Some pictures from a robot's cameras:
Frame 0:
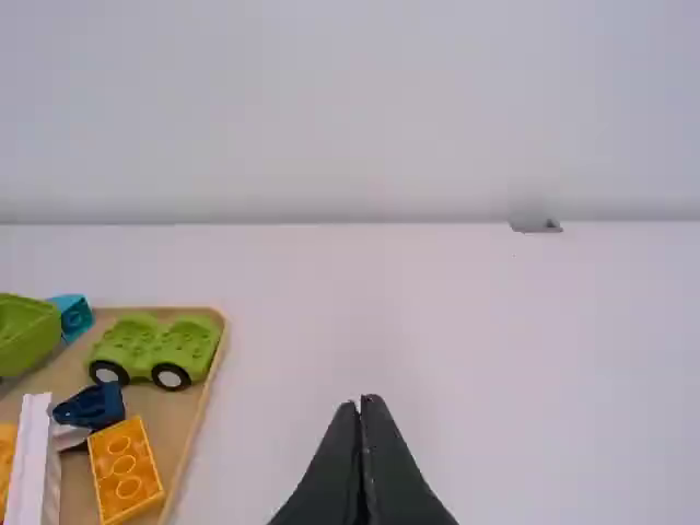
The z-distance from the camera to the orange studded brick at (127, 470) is 9.8 in.
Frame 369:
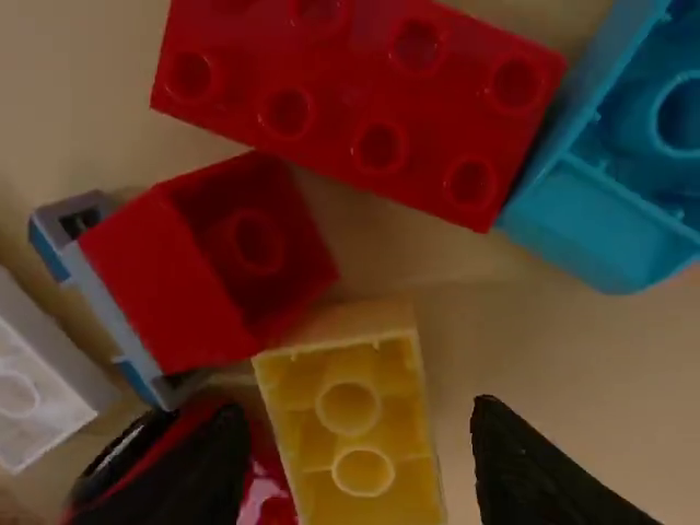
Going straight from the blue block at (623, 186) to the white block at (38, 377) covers 5.3 in.
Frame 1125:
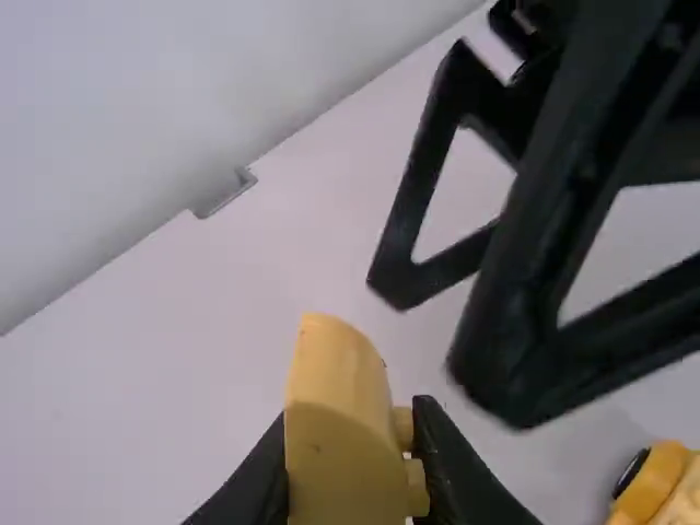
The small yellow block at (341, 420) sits 2.3 in from the camera.
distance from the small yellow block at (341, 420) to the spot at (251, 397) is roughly 8.9 in
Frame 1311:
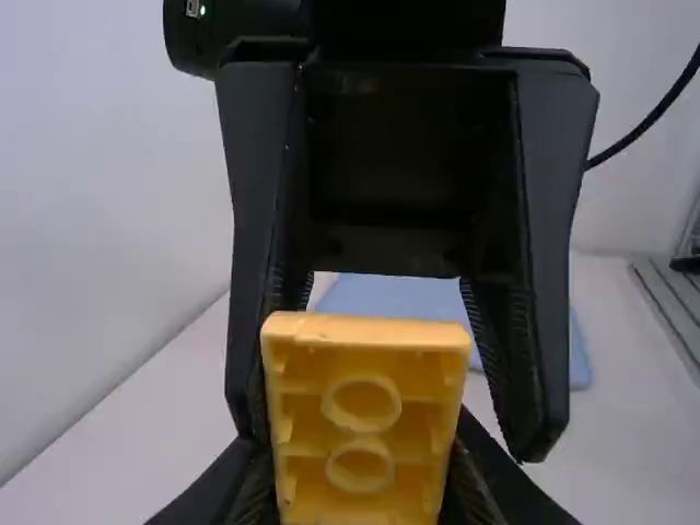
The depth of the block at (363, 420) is 2.8 in.
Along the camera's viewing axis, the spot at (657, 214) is 31.0 in out.
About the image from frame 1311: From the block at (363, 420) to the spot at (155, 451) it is 17.1 in.
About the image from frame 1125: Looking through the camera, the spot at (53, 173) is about 13.4 in away.
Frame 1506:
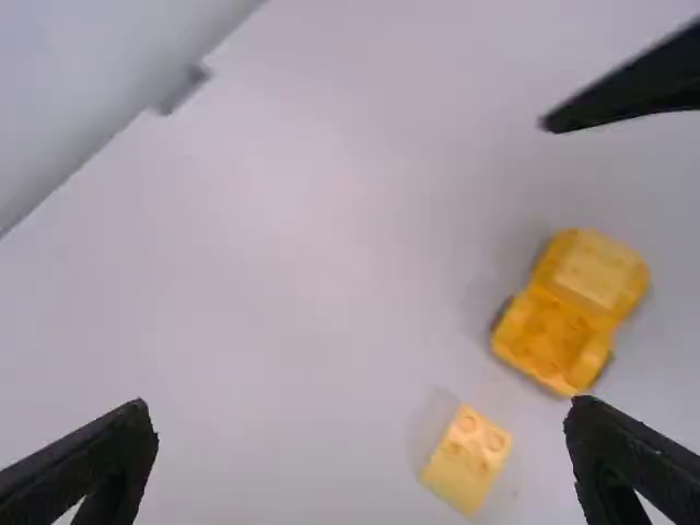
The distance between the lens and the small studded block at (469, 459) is 8.6 in.
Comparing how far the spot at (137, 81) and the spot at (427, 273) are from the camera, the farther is the spot at (137, 81).
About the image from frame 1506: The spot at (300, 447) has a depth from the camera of 10.1 in.
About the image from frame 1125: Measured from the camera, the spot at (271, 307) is 12.1 in away.
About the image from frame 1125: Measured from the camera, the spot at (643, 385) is 8.7 in away.
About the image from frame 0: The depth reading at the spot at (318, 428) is 12.0 in.
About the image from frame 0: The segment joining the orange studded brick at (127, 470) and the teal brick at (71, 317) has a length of 7.1 in.
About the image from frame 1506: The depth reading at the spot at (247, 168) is 14.0 in.
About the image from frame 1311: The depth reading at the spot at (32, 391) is 16.7 in.
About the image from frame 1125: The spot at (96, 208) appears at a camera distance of 14.8 in.
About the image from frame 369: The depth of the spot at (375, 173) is 3.0 in.
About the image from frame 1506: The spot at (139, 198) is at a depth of 14.4 in.
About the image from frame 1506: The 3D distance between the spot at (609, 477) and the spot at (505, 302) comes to 7.7 in.
